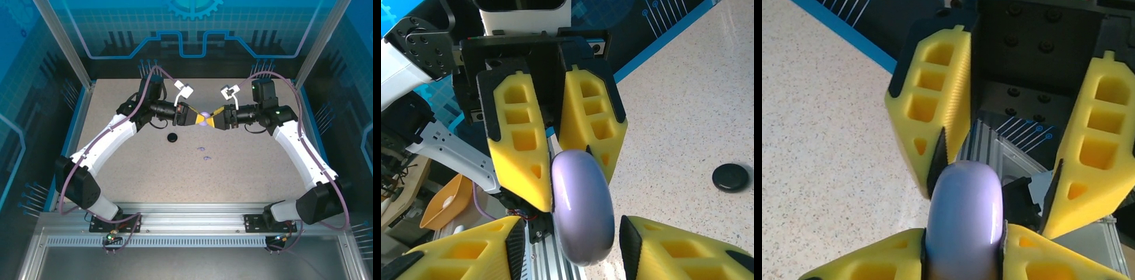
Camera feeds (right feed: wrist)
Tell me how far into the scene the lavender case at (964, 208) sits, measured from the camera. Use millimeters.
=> Around 76 mm.
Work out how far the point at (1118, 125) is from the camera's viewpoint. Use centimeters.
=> 10.4 cm or so.
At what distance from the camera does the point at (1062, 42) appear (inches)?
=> 5.2 in.
